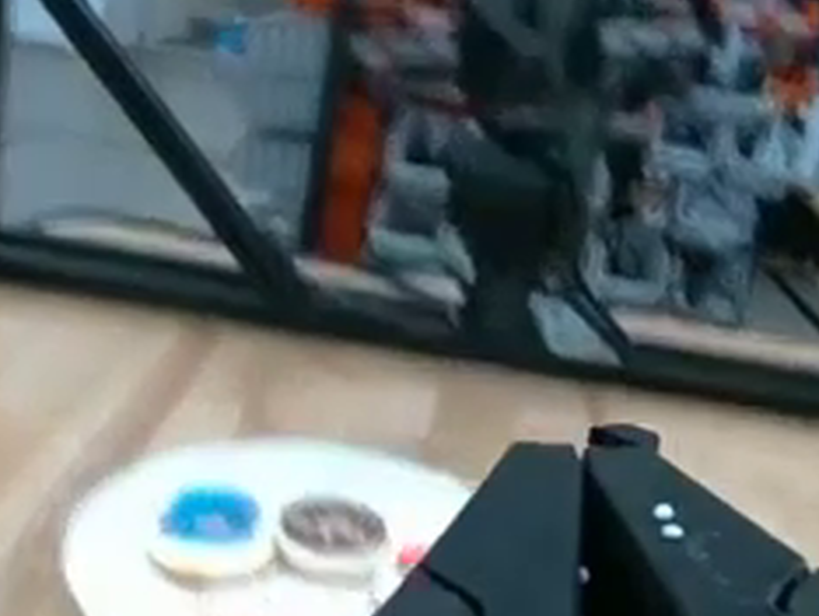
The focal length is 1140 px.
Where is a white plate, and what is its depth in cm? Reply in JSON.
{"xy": [145, 614], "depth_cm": 40.0}
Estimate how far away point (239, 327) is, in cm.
72.3
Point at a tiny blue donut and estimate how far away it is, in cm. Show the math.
Position in the image: (215, 516)
Edge pixels: (162, 516), (260, 516)
Size in the image = 260 - 162 = 98 px
Actual size ~ 3.9 cm
Distance = focal length * actual size / size in the image = 1140 * 3.9 / 98 = 45.4 cm
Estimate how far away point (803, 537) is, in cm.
57.8
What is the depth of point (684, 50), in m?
0.59
